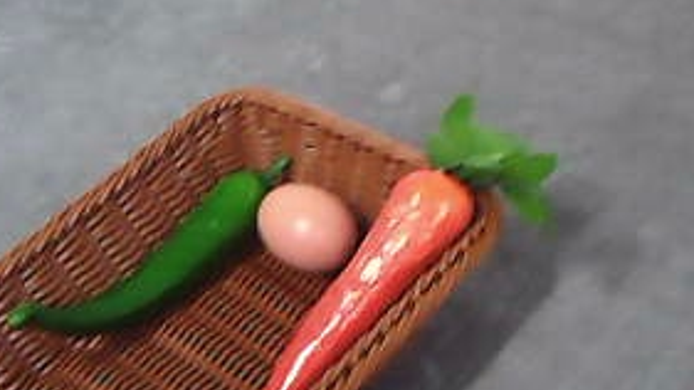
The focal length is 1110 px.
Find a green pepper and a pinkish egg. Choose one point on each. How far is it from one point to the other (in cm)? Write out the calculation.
Green pepper: pixel (218, 223), depth ≈ 57.7 cm
Pinkish egg: pixel (307, 228), depth ≈ 55.0 cm
Difference in the image plane ≈ 4.7 cm
Depth difference = 57.7 - 55.0 = 2.7 cm
Total distance = √(difference in the image plane² + depth difference²) = √(4.7² + 2.7²) = 5.4 cm
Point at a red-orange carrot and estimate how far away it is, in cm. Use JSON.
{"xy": [428, 206], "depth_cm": 50.1}
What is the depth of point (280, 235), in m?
0.56
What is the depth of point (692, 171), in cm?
61.4
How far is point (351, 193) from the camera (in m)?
0.58
